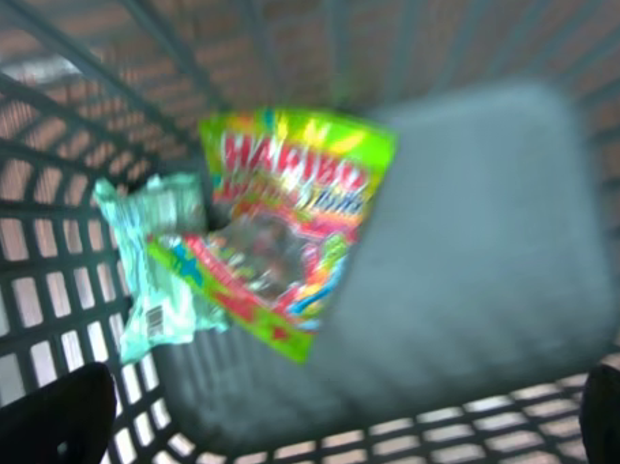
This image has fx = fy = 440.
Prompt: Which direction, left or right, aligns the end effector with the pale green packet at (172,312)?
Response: Left

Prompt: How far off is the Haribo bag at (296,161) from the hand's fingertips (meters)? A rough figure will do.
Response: 0.22 meters

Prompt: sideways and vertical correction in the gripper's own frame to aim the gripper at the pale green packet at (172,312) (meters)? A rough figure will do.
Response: Left: 0.12 meters, down: 0.11 meters

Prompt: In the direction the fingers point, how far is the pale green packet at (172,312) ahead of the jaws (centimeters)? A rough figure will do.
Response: 18 centimeters

